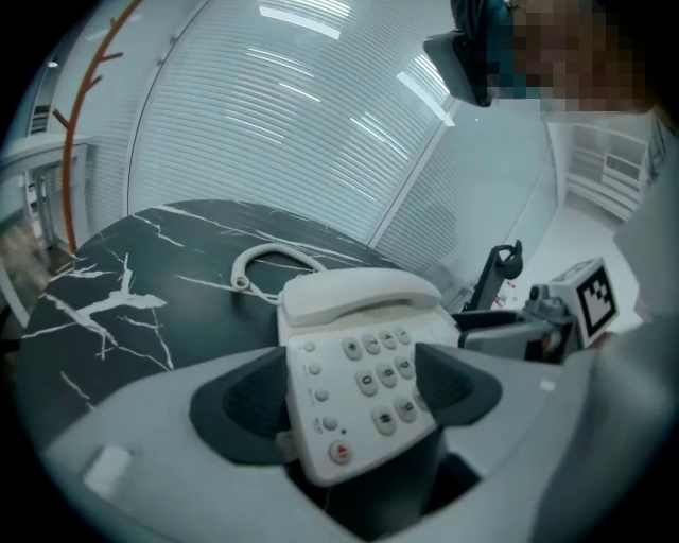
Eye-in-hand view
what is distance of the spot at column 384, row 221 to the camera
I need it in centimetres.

63 cm or so.

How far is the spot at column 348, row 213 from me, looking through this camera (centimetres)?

Roughly 61 cm.

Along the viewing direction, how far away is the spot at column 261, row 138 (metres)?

That's 0.40 m.

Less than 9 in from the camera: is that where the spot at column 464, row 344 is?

Yes

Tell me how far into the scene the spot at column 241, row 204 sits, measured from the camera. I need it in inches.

Maybe 15 in.

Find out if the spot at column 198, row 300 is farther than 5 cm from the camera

Yes

